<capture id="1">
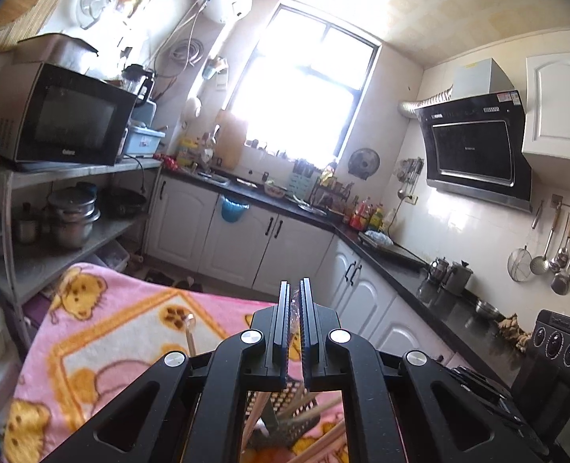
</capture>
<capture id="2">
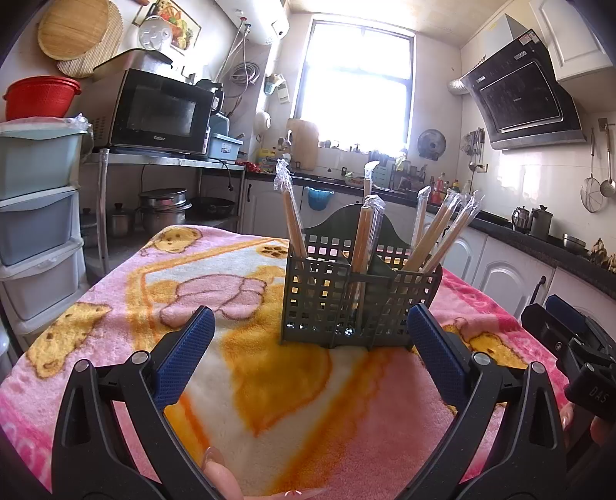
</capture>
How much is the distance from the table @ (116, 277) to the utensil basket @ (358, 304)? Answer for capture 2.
Measured in 3D, the distance from the table @ (116, 277) to the utensil basket @ (358, 304) is 0.38 m.
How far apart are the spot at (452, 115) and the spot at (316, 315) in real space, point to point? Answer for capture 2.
The distance separating the spot at (452, 115) and the spot at (316, 315) is roughly 2.49 m.
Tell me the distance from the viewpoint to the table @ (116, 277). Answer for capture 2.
The range from the camera to the table @ (116, 277) is 0.30 m.
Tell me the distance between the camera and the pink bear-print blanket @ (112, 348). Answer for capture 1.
The camera is separated from the pink bear-print blanket @ (112, 348) by 0.34 m.
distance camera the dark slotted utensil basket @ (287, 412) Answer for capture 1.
The dark slotted utensil basket @ (287, 412) has a depth from the camera of 0.30 m.
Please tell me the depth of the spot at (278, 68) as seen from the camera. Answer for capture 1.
In camera coordinates, the spot at (278, 68) has a depth of 1.93 m.
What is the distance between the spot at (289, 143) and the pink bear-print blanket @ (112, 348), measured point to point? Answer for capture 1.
The Euclidean distance from the spot at (289, 143) to the pink bear-print blanket @ (112, 348) measures 2.07 m.
